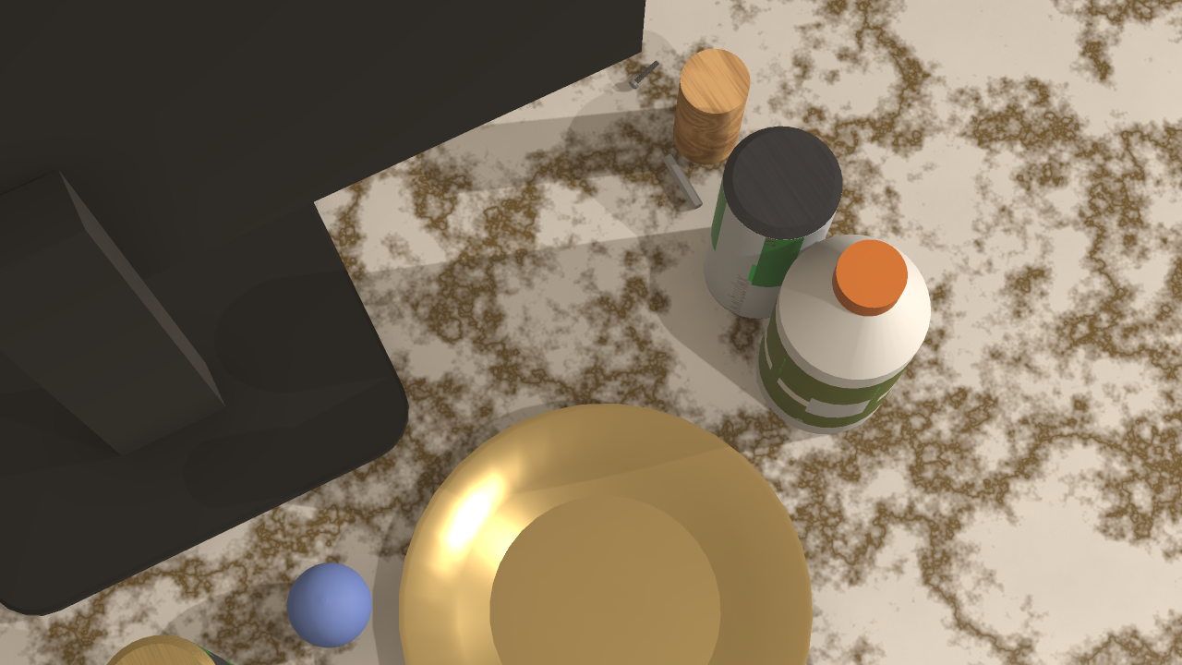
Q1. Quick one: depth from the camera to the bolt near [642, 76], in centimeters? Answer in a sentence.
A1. I'd estimate 96.2 centimetres.

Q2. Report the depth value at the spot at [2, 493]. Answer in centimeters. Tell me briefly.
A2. About 89.4 centimetres from the camera.

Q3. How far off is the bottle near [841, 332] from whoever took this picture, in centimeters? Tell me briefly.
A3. Approximately 79.3 centimetres.

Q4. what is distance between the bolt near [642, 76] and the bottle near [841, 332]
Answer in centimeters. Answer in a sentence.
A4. The distance is about 23.0 centimetres.

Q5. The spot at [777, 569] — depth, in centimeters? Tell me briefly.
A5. About 88.0 centimetres from the camera.

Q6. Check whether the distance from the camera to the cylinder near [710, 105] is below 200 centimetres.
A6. Yes

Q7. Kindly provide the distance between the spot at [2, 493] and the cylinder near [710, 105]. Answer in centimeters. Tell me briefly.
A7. 39.1 centimetres or so.

